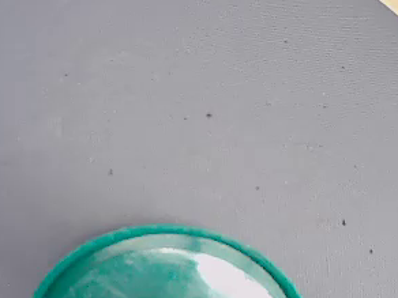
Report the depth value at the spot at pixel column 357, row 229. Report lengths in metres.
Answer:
About 0.102 metres
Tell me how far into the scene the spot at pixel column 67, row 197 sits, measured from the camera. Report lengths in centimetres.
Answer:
About 10.1 centimetres
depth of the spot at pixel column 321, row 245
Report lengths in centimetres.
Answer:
About 10.1 centimetres
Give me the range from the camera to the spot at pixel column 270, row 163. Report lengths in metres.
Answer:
About 0.105 metres
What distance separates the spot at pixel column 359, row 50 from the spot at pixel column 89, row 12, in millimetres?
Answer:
About 91 millimetres
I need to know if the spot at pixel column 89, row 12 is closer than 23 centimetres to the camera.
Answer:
Yes
